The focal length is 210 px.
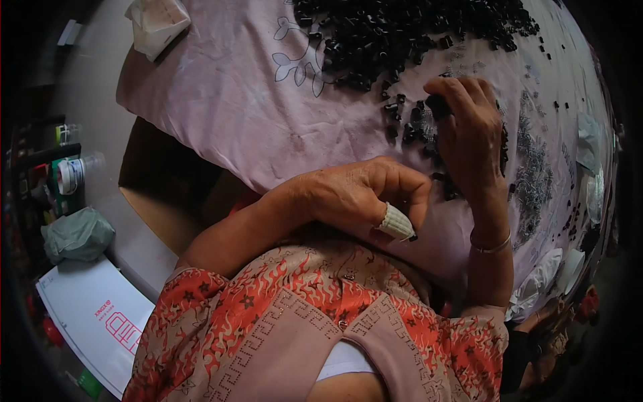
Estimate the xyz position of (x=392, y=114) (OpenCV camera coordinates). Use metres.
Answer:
(0.086, -0.095, 0.212)

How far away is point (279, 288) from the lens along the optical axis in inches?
7.10

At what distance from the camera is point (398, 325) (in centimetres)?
16.7

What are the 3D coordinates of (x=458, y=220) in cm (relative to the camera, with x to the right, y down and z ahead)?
(20.2, 3.4, 24.5)

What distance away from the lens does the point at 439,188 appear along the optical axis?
233 millimetres

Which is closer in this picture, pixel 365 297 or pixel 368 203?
pixel 368 203

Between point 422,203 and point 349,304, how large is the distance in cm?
11.4

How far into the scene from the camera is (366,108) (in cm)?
21.2

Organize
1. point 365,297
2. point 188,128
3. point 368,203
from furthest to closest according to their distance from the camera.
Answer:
1. point 188,128
2. point 365,297
3. point 368,203

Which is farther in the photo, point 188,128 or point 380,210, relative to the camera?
point 188,128

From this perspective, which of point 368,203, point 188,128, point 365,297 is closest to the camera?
point 368,203

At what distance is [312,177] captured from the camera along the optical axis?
0.612ft

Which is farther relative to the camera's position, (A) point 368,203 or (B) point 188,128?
(B) point 188,128

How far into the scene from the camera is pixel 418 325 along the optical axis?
0.580 ft

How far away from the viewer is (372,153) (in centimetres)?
22.8

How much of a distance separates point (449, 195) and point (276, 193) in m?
0.217

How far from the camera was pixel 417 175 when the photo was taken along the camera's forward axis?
6.55 inches

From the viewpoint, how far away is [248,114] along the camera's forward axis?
22.3 cm

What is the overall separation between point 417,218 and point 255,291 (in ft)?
0.517

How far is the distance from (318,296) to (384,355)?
0.284 ft

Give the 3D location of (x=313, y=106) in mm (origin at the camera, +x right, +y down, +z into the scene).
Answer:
(-5, -102, 219)

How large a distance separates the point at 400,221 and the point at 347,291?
83 mm

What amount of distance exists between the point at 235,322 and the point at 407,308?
18.4cm
